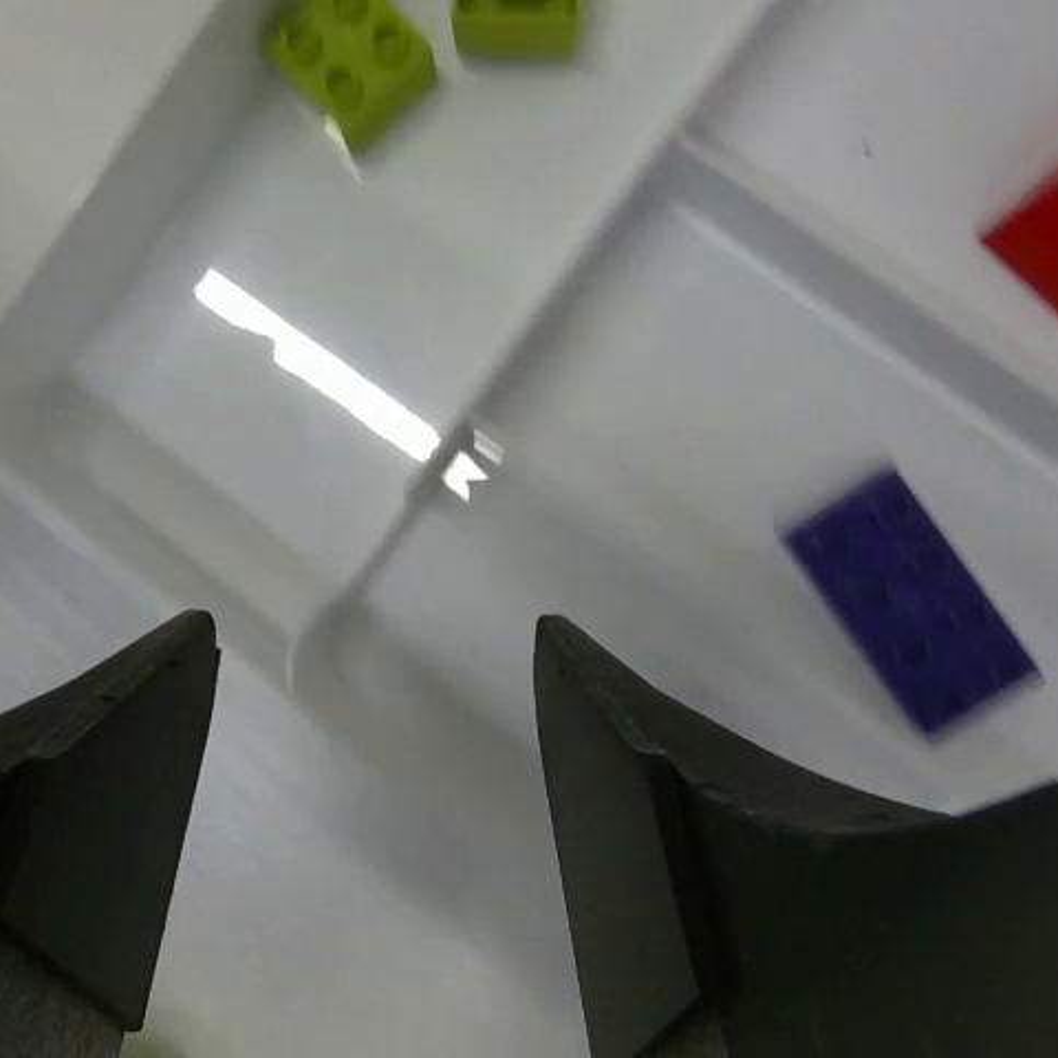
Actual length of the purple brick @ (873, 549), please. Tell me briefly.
Approximately 2.4 in.
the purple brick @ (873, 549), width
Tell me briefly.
Roughly 1.3 in.
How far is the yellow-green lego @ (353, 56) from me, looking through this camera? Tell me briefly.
Estimated at 8.5 in.
